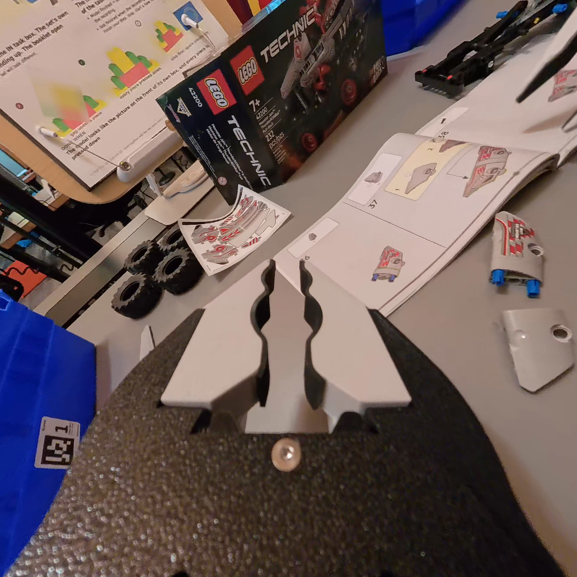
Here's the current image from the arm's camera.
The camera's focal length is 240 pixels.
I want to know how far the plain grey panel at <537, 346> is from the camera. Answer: Approximately 5 in.
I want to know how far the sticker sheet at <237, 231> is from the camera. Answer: Approximately 12 in.
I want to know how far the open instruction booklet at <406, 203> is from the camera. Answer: Approximately 8 in.
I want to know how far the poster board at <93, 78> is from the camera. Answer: Approximately 12 in.
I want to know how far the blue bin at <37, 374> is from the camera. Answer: Approximately 8 in.
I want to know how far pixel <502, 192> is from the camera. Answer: Approximately 6 in.
